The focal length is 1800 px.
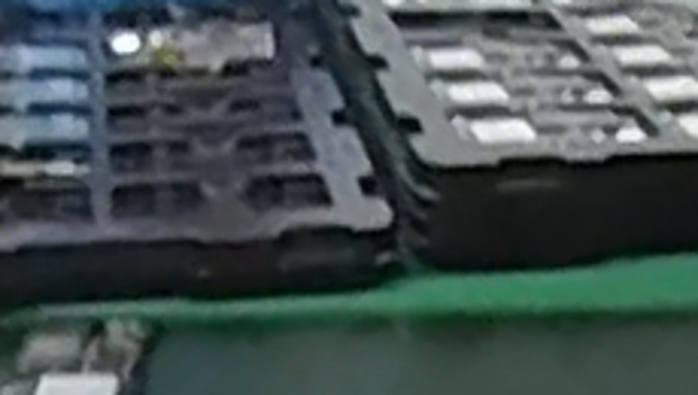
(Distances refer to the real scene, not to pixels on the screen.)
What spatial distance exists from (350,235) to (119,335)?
0.480ft

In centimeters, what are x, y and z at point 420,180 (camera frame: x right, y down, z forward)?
(4.2, -1.0, 107.5)

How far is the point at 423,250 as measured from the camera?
108.5cm

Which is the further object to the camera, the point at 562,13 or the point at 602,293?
the point at 562,13

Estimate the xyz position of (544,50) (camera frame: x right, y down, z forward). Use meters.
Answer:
(0.143, -0.108, 1.310)

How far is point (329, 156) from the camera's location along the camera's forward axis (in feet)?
3.833

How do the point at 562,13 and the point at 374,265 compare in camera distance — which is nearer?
the point at 374,265

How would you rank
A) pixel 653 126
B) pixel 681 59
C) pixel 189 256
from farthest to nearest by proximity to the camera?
pixel 681 59, pixel 653 126, pixel 189 256

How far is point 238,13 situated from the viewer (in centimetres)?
147.3

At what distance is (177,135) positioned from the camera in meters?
1.222

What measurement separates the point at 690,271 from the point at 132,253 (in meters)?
0.335

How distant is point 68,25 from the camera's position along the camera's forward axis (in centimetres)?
143.7

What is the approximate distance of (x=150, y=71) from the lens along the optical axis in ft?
4.436

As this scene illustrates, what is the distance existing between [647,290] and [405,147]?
17.2 centimetres

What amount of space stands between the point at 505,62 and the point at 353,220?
276mm

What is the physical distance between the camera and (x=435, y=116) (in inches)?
44.89

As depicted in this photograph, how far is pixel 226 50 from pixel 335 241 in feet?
1.269

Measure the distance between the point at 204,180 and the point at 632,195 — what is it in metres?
0.271

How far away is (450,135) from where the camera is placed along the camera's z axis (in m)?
1.113

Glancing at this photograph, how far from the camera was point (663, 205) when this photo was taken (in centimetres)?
108.4

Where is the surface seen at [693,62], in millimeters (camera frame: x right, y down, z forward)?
(249, -98, 1288)

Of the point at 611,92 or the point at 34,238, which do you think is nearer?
the point at 34,238

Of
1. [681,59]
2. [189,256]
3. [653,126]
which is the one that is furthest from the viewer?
[681,59]
